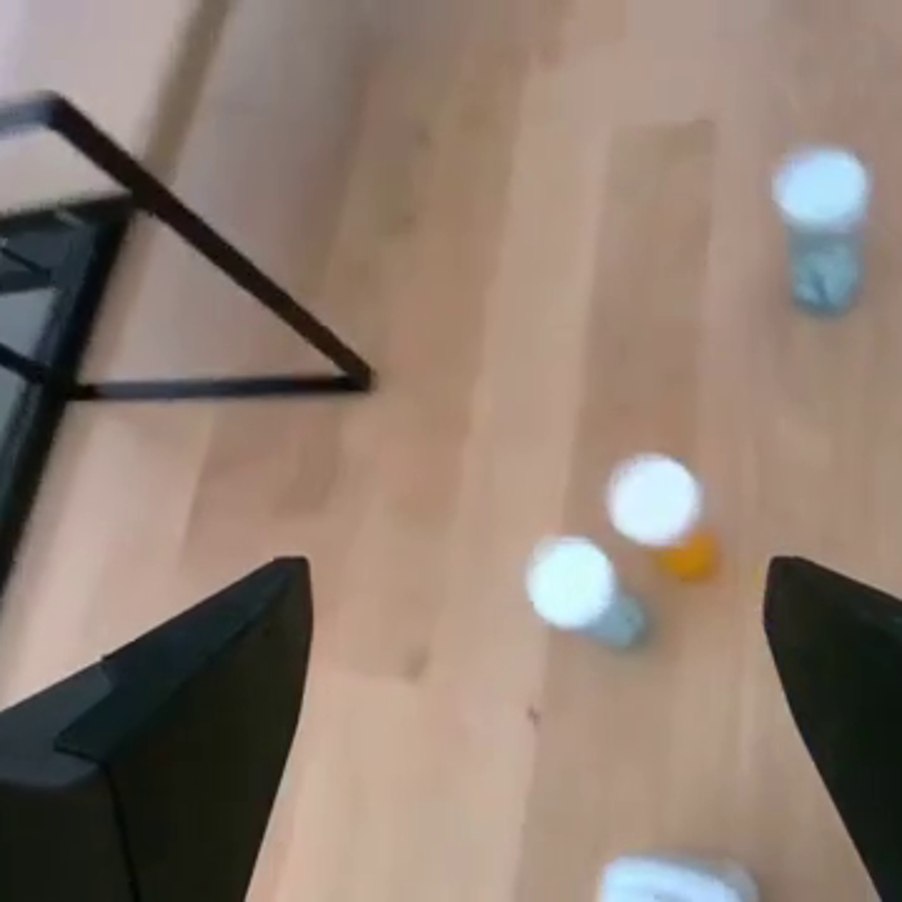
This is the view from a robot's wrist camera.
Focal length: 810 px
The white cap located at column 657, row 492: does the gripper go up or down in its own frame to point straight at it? down
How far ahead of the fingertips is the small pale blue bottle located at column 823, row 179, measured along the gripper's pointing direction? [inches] 6.6
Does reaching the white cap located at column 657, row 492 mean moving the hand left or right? right
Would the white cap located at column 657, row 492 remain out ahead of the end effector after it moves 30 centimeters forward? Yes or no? no
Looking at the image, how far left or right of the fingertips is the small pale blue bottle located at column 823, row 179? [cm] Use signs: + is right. +10.2
